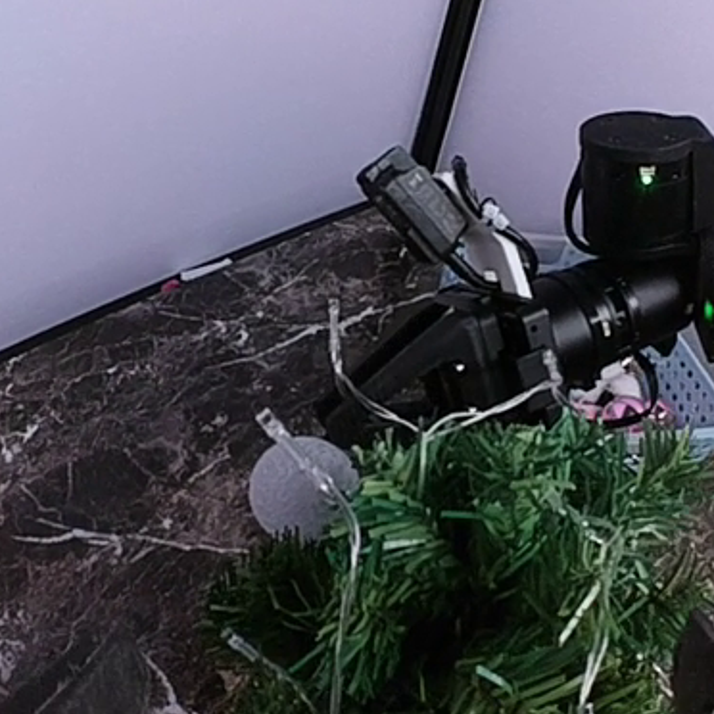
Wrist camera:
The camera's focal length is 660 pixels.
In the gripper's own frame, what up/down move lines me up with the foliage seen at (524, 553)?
down: 4.2 cm

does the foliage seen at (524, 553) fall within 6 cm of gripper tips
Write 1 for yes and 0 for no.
0

